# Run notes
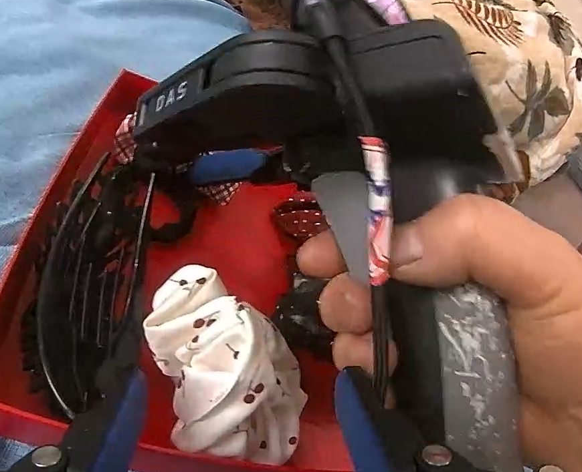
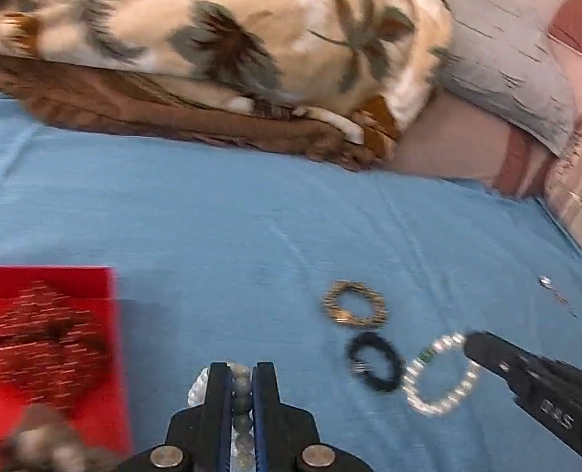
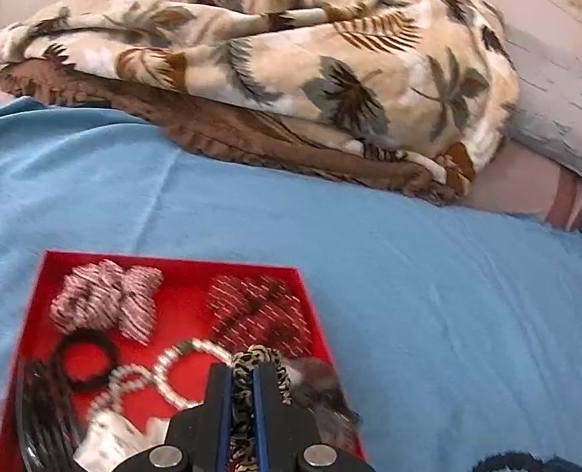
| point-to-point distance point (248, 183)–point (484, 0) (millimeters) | 698 |
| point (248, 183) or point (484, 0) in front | point (248, 183) |
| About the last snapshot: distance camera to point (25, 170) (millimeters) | 451 |
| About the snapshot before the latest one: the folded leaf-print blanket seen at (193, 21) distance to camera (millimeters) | 429 |
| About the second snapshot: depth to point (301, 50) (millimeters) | 474 |
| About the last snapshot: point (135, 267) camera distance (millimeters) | 323 |
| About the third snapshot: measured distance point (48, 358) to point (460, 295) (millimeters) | 458 |
